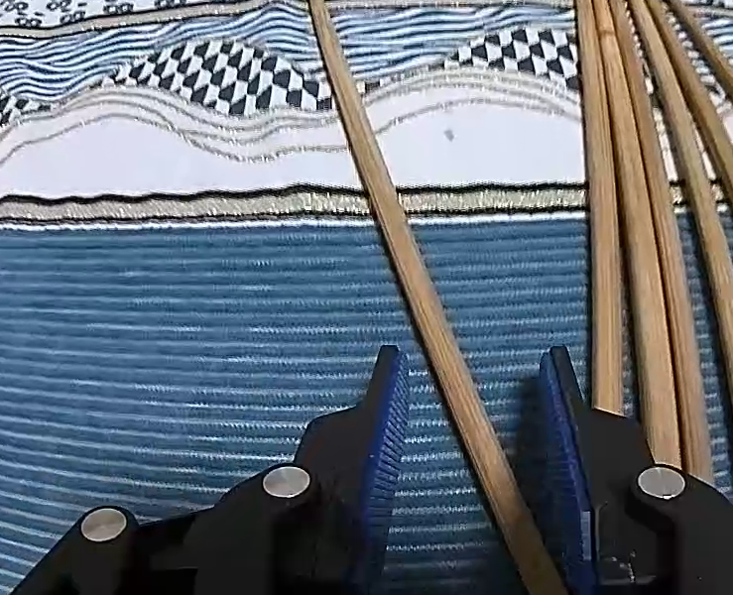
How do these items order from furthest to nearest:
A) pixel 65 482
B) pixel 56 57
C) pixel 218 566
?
pixel 56 57 > pixel 65 482 > pixel 218 566

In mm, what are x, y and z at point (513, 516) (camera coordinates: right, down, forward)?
(28, 45, 117)

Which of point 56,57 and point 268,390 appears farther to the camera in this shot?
point 56,57

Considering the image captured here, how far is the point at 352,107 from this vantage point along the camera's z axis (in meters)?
0.18

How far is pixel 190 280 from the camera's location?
156 mm

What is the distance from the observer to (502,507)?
11.8cm

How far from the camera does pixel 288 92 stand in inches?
7.27

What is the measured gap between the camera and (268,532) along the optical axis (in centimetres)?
7.5

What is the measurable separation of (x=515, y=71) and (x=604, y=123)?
0.124 ft

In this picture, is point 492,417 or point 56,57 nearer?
point 492,417

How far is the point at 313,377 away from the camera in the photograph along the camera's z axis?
14.0 cm

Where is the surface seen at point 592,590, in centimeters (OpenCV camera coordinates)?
(2.5, 3.6, 6.4)

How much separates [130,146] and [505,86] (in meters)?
0.12

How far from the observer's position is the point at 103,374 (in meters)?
0.14

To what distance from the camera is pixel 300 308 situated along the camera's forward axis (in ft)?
0.49

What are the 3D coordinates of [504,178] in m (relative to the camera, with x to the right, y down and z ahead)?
(0.038, -0.033, 0.163)

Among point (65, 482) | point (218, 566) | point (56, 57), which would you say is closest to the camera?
point (218, 566)

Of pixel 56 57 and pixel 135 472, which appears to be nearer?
pixel 135 472

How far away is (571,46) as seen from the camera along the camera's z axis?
19.1cm

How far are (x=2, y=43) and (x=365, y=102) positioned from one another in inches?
6.86

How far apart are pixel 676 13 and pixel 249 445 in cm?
21.3

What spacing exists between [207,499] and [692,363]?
11.2 centimetres

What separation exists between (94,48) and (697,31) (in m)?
0.23
